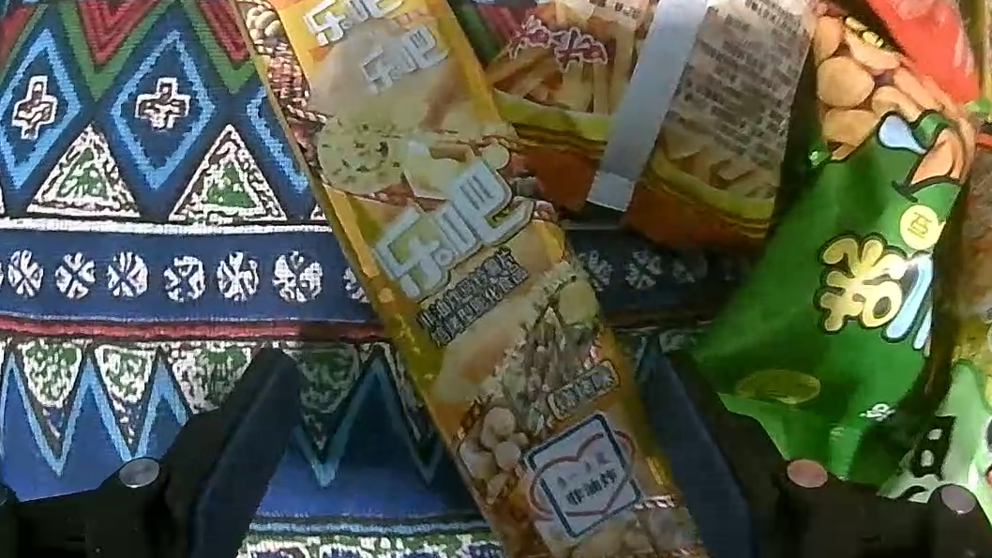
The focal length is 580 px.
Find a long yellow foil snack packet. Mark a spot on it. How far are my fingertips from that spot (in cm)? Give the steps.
Where the fingertips would meet: at (470, 353), depth: about 13.1 cm
Long yellow foil snack packet: at (372, 77), depth: about 10.7 cm
Forward = object depth - fingertip depth = 10.7 - 13.1 = -2.4 cm
Right of the fingertips: about -1.8 cm
Down from the fingertips: about -5.9 cm
Distance = sqrt(forward^2 + right^2 + down^2) = sqrt((-2.4)^2 + (-1.8)^2 + (-5.9)^2) = 6.6 cm
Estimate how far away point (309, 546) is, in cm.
12.1
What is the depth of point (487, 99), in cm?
11.0
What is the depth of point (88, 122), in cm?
11.8
